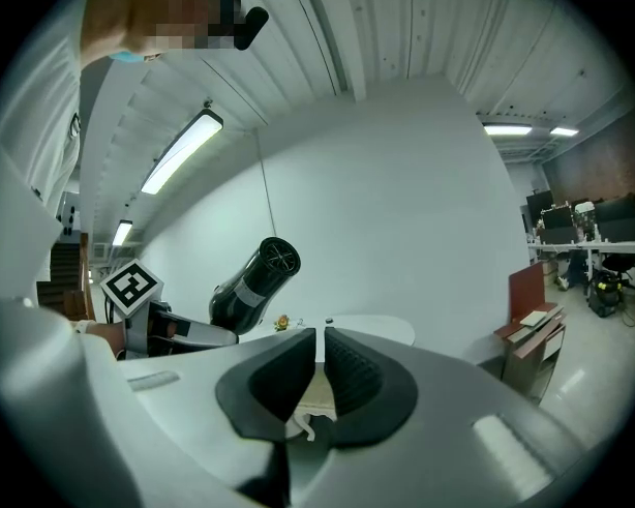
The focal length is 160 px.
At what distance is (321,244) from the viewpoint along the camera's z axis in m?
1.129

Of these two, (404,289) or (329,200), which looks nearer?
(404,289)

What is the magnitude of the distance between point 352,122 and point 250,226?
4.058 feet

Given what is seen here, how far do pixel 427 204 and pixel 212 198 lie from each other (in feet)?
6.529

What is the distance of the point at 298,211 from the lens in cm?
117.5

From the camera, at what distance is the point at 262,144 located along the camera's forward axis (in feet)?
4.186

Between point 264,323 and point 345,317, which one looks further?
point 264,323

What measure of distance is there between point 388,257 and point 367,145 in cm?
85.6

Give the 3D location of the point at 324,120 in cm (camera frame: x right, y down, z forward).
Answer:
(5.7, -115.8, 110.4)

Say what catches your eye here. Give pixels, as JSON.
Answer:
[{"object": "dryer", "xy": [249, 285]}]

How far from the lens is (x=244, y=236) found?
1322mm

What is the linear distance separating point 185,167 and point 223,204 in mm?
858

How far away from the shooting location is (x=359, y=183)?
1044mm

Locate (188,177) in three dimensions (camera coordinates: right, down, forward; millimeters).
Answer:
(-1692, -991, 1580)

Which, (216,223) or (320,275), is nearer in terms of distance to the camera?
(320,275)

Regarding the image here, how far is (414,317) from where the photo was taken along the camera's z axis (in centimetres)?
94.8

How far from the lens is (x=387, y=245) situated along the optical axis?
3.287 ft

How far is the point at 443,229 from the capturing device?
0.889m
